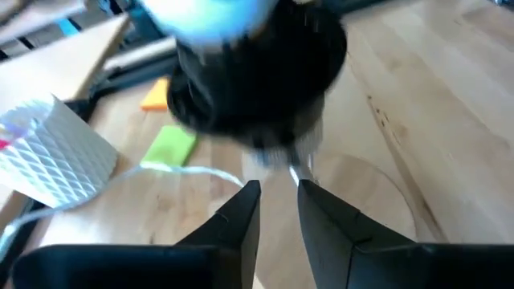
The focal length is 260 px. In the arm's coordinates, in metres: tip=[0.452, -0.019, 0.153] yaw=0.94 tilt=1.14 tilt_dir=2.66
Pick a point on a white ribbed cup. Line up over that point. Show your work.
White ribbed cup: pixel (58, 163)
Where the gripper would land: (282, 191)
Offset right in the image ≈ -0.302 m
Offset up in the image ≈ 0.147 m
Image right, in the arm's axes = (cos(yaw), sin(yaw)) = (cos(0.94), sin(0.94)) = (0.590, 0.808)
Image up, in the arm's axes = (-sin(yaw), cos(yaw)) = (-0.808, 0.590)
Move = offset right × image right + offset up × image up = -0.302 × (0.590, 0.808) + 0.147 × (-0.808, 0.590) = (-0.297, -0.157) m
Target = tip + move = (0.452, -0.019) + (-0.297, -0.157) = (0.155, -0.176) m
Length of the move = √((-0.297)² + (-0.157)²) = 0.336 m
Lined up already (within 0.02 m)? 0.336 ≥ 0.02, so no
